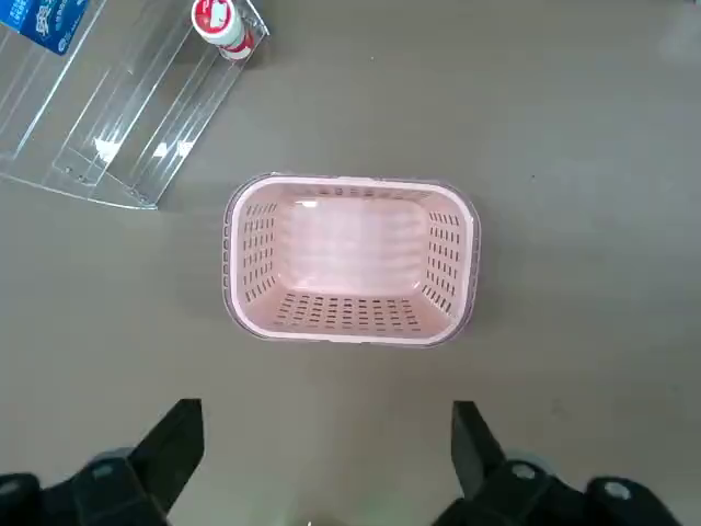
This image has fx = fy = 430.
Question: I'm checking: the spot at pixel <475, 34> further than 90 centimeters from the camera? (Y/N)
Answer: N

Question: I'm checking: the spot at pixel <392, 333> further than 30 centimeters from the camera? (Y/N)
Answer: Y

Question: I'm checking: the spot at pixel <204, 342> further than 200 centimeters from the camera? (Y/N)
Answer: N

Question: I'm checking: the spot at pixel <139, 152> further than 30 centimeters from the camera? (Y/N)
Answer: Y

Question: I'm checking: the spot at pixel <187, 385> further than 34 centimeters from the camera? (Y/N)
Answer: Y

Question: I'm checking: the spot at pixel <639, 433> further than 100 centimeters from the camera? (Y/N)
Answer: N

